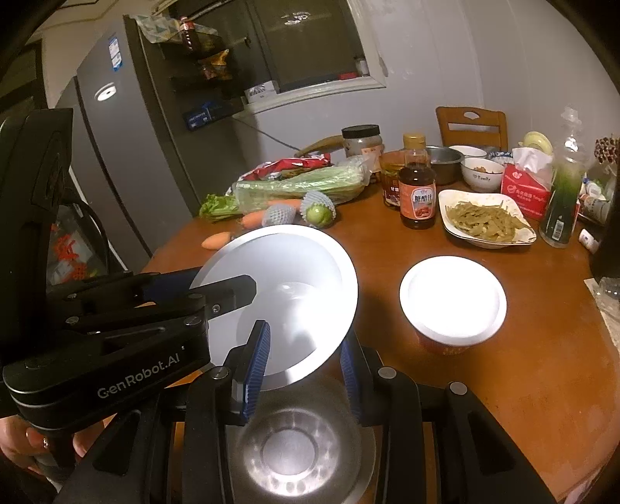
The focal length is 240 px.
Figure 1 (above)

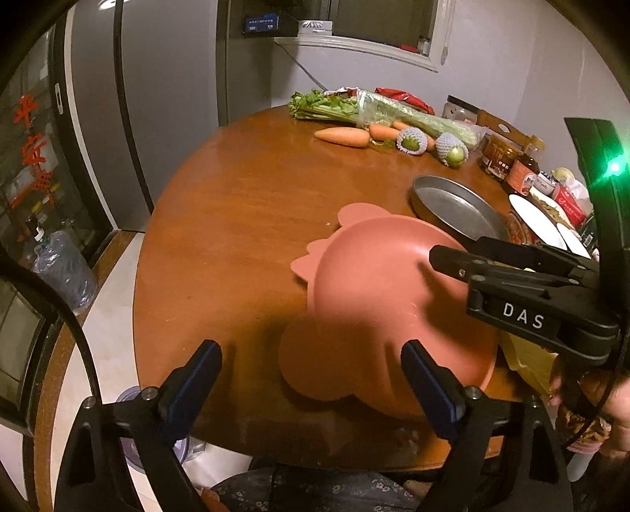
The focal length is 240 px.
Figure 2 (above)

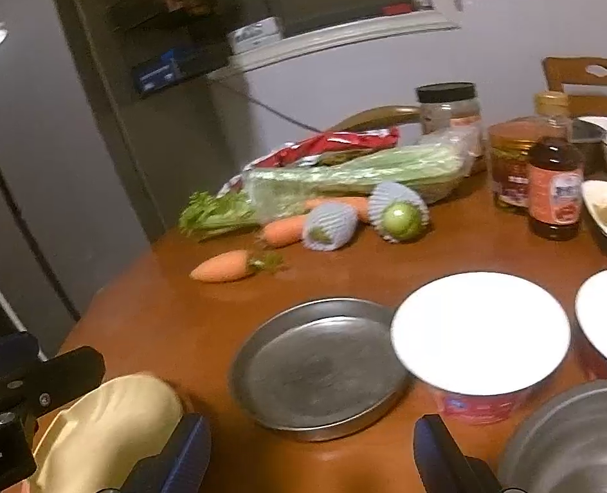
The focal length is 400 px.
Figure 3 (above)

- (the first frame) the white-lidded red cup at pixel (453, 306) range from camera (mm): 201
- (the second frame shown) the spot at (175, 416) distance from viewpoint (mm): 63
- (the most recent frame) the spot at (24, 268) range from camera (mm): 1161
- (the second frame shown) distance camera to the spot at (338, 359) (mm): 114
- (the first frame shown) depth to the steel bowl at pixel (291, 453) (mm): 162
